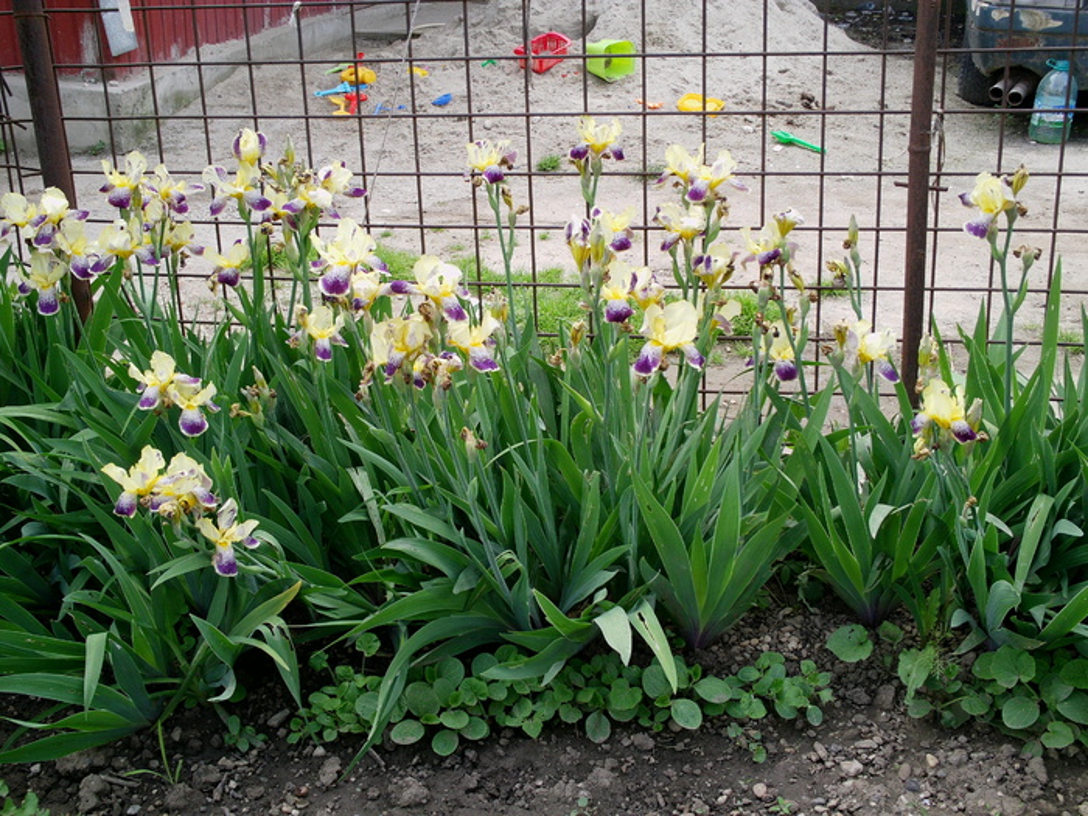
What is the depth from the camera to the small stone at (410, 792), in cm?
204.7
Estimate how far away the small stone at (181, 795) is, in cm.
207.0
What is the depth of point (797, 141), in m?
7.537
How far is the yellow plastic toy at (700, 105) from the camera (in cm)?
839.1
